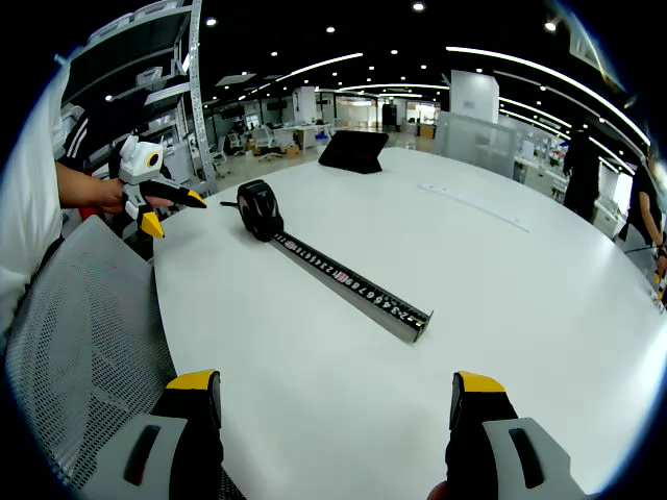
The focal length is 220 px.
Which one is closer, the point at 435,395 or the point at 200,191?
the point at 435,395

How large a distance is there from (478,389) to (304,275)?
0.20m

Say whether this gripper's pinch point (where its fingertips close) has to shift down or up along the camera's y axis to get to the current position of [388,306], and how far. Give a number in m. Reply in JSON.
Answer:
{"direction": "up", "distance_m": 0.024}

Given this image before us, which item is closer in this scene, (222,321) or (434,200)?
(222,321)

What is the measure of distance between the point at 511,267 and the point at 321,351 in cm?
26.9

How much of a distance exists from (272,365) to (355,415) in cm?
7.7

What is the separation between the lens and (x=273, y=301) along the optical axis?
8.52 inches

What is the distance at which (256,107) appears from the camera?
4460 mm

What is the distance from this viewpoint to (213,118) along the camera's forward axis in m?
4.03

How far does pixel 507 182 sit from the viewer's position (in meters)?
0.55

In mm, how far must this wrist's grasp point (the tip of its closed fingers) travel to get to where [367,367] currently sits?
42

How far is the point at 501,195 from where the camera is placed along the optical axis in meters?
0.44

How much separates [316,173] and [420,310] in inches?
20.77

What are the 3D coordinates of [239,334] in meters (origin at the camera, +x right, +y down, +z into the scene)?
(-0.091, 0.065, 0.185)

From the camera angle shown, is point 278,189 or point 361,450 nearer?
point 361,450

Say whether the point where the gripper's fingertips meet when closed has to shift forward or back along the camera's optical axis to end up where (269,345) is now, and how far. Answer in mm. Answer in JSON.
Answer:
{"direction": "forward", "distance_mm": 51}

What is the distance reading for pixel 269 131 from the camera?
13.599 feet

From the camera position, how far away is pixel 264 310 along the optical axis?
8.15 inches

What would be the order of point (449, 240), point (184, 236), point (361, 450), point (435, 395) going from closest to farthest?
point (361, 450)
point (435, 395)
point (449, 240)
point (184, 236)

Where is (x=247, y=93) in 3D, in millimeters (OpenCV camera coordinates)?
(-2324, -4475, 4093)

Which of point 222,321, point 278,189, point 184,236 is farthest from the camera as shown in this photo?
point 278,189

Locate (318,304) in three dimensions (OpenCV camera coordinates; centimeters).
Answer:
(-1.8, 3.8, 21.1)

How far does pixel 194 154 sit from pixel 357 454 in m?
1.47

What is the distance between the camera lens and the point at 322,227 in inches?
13.20

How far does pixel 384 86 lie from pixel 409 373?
6.59 metres

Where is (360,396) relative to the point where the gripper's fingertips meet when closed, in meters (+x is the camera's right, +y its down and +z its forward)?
(0.013, 0.034, 0.015)

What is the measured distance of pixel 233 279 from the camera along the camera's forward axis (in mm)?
250
